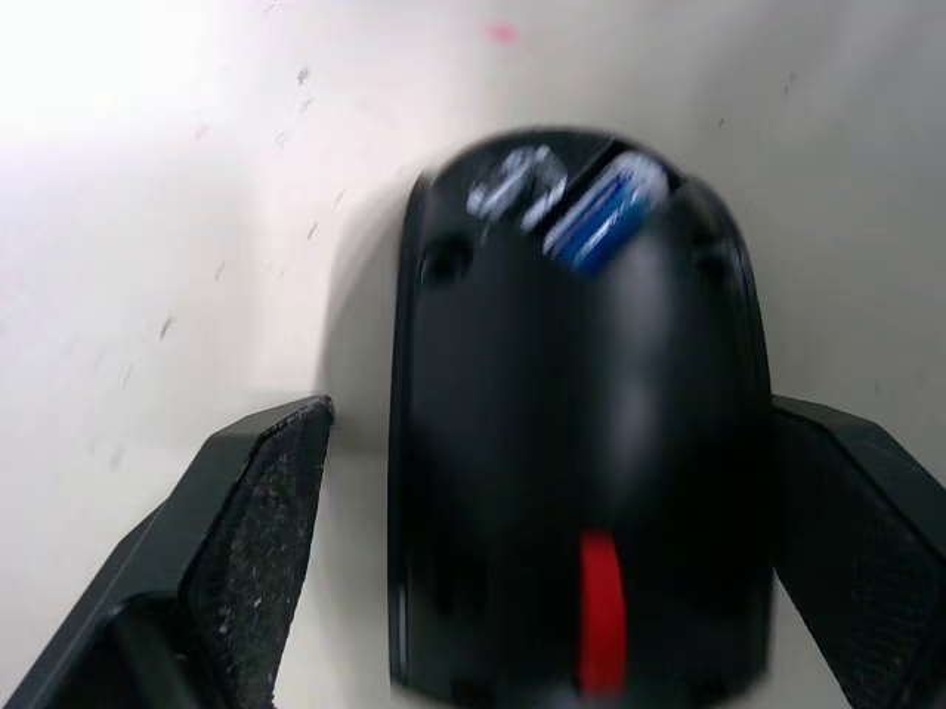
The estimated width of the battery is ten millimetres.
From the lens, the battery is about ninety-three millimetres away.
